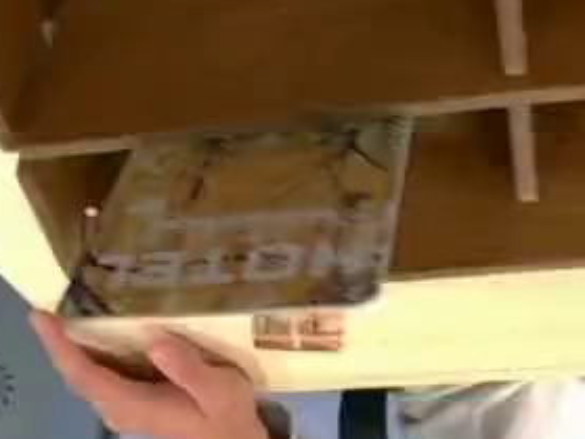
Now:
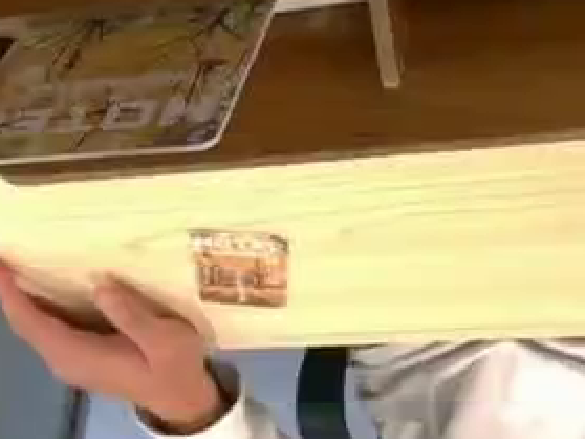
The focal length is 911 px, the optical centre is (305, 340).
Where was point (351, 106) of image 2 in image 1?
[472, 210]
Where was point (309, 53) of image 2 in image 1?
[433, 156]
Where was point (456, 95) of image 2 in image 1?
out of view
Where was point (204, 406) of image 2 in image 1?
out of view
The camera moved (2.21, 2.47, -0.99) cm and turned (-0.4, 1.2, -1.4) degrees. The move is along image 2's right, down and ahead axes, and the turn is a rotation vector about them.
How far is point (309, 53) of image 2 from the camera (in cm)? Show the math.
Same point in image 1: (433, 156)
Lens distortion: small
Without the rotation = (433, 156) rotated by (0.4, -1.2, 1.4) degrees = (418, 153)
Parallax in x = 418 - 309 = 109 px
Pixels from centre = 418 - 305 = 113 px
Depth = (focal length * move right - pixels from centre * move ahead) / parallax = (911 * 2.21 - 113 * (-0.99)) / 109 = (2013.31 - (-111.87)) / 109 = 2125.18 / 109 = 19.5 cm
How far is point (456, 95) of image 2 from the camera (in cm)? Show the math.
Same point in image 1: out of view, so can't triangulate
Depth: about 18.4 cm
